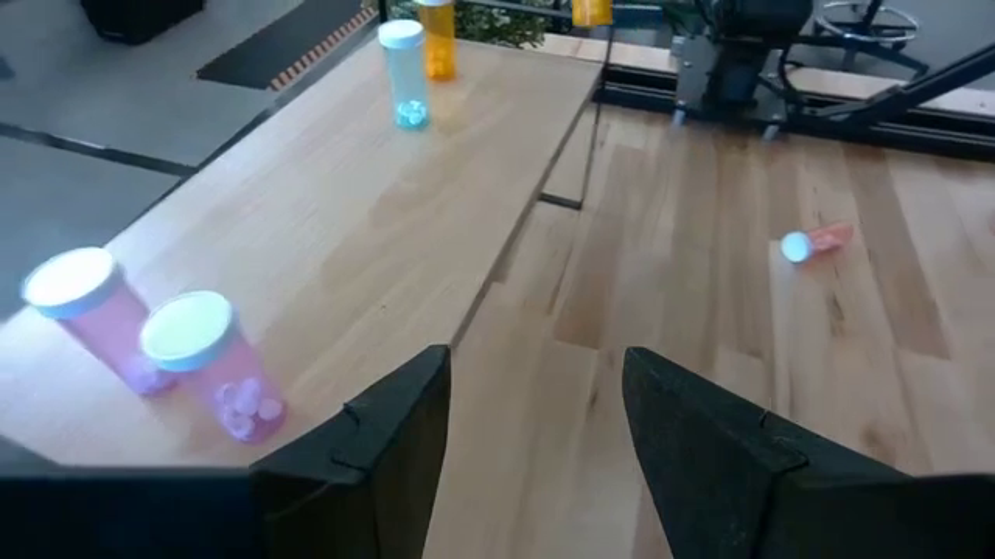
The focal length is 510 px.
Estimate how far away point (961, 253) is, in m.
0.466
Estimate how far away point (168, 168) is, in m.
1.972
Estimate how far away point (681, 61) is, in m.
0.684
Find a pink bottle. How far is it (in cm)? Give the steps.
Position in the image: (78, 289)
Edges: (86, 347), (133, 291)
Apparent size = sqrt((133 - 86)^2 + (347 - 291)^2) = 73 px
Actual size ≈ 2.5 cm
Distance = focal length * actual size / apparent size = 510 * 2.5 / 73 = 17.5 cm
